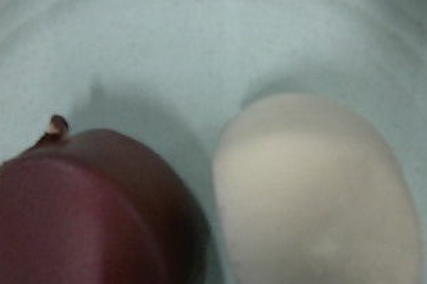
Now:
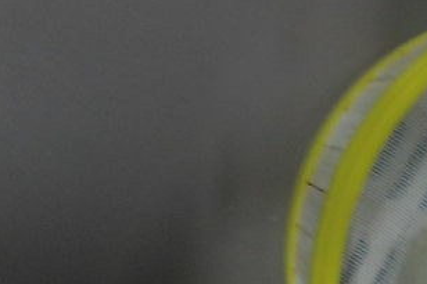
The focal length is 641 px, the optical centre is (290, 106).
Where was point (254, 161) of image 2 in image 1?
out of view
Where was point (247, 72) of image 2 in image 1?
out of view
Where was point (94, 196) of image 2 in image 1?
out of view
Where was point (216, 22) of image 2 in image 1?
out of view
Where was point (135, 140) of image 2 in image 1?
out of view
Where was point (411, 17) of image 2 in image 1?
out of view
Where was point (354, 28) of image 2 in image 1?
out of view
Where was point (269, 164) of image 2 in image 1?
out of view
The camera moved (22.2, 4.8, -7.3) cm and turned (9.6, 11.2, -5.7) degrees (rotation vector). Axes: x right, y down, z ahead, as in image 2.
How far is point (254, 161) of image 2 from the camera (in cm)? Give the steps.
Match in image 1: out of view, so can't triangulate
Depth by eye ~ 27.8 cm
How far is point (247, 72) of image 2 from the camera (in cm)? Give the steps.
Match in image 1: out of view, so can't triangulate
Depth by eye ~ 27.7 cm
